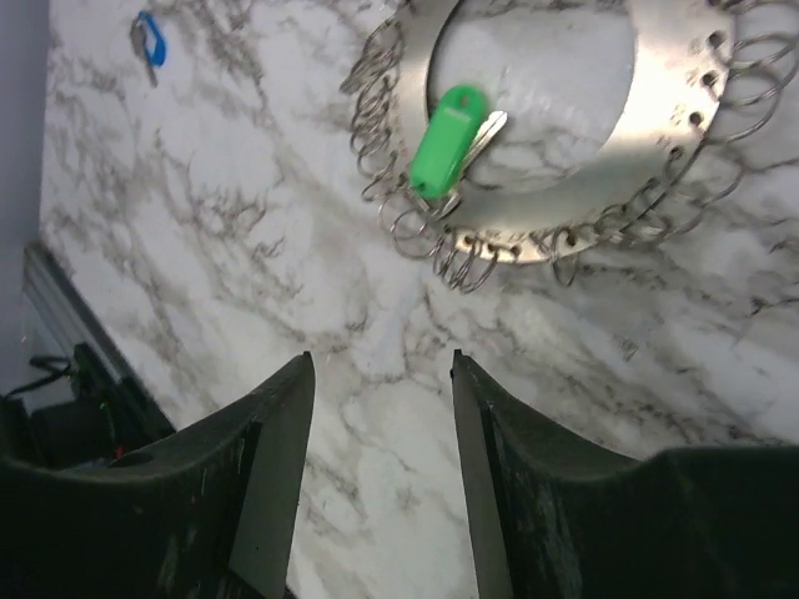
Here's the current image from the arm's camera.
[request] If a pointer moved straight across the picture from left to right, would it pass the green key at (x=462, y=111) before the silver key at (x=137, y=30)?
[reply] no
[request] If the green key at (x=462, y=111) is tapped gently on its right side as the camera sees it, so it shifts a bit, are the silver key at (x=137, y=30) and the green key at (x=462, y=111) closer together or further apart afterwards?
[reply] closer together
